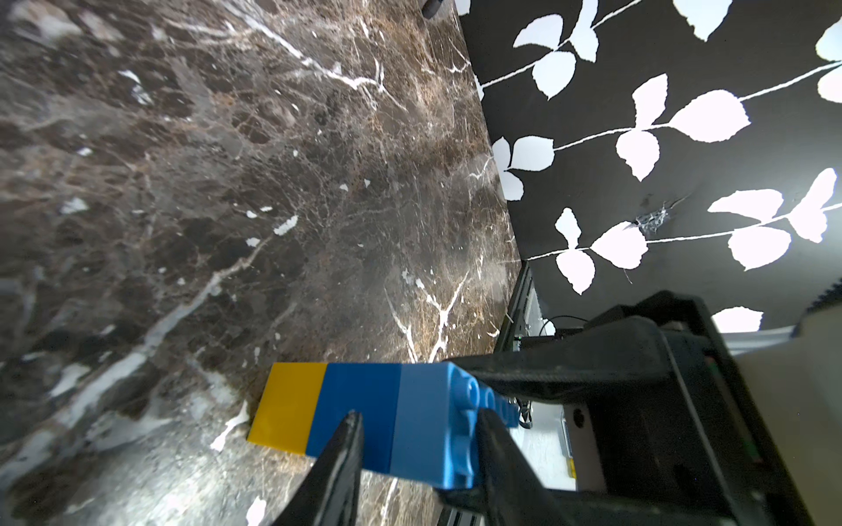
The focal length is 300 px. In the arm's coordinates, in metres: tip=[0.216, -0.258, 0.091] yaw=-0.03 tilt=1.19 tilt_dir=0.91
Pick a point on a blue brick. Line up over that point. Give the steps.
Blue brick: at (360, 391)
Where the gripper would land: (414, 422)
Offset right in the image ≈ -0.002 m
Offset up in the image ≈ 0.009 m
Image right, in the arm's axes = (cos(yaw), sin(yaw)) = (cos(-0.03), sin(-0.03)) = (1.000, -0.030)
Image up, in the arm's axes = (-sin(yaw), cos(yaw)) = (0.030, 1.000)
Move = offset right · image right + offset up · image up = -0.002 · (1.000, -0.030) + 0.009 · (0.030, 1.000) = (-0.002, 0.009) m
New position = tip + move = (0.216, -0.258) + (-0.002, 0.009) = (0.214, -0.249) m
Distance to move = √((-0.002)² + 0.009²) = 0.009 m
Lined up to begin with (within 0.02 m)? 0.009 < 0.02, so yes
